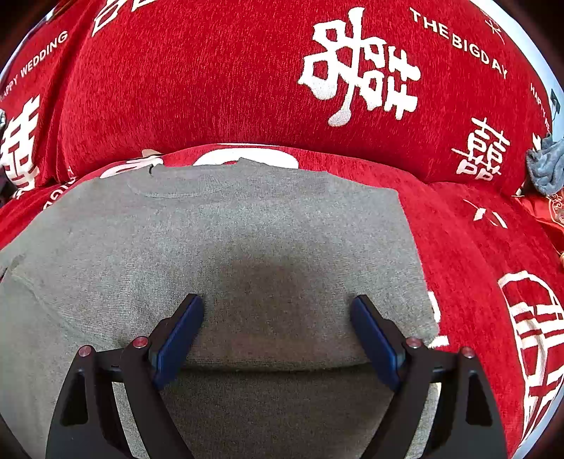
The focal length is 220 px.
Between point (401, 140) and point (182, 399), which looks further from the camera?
point (401, 140)

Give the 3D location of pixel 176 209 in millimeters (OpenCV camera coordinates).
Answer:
(-91, -29, 180)

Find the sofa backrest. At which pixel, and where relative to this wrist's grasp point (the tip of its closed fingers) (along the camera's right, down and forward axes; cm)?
(246, 77), offset (-4.0, -24.7, 9.1)

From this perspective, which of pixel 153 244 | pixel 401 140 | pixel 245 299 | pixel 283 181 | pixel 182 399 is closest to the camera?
pixel 182 399

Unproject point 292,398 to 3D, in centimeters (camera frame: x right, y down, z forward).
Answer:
(0.7, 7.3, 8.2)

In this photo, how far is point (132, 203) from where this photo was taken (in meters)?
0.19

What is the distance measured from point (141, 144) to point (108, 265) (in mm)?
258

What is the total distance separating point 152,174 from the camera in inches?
9.25

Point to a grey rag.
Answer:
[544, 165]

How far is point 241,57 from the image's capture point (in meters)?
0.20

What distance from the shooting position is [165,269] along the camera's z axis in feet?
0.43

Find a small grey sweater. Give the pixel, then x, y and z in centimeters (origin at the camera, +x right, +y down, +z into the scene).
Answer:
(246, 240), at (-2.1, 0.0, 15.1)

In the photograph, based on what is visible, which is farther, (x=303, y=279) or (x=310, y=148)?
(x=310, y=148)

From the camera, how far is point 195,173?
0.760 ft

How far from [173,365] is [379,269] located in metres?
0.13

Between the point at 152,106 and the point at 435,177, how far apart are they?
20.39 inches

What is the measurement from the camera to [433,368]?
0.172 feet

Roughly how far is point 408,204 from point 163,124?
0.35 metres

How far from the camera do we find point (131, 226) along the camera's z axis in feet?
0.53

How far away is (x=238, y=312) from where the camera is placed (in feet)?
0.37
